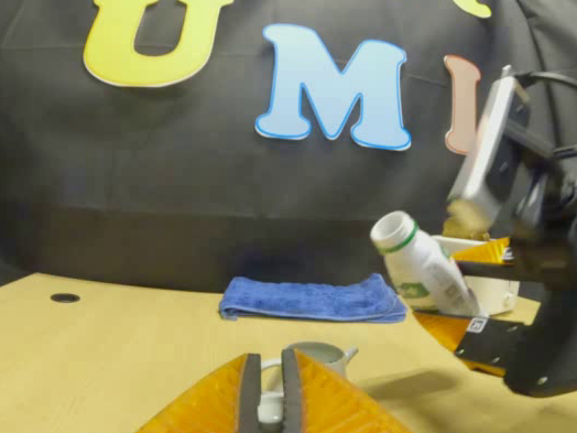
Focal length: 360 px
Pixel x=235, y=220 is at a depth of 29in.
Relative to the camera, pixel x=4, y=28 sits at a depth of 22in.
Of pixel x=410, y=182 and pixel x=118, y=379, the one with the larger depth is pixel x=410, y=182.
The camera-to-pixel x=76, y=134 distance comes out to 25in.
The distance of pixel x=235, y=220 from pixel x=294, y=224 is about 5in.
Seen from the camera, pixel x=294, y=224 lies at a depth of 30in.
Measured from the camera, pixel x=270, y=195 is 30in away.
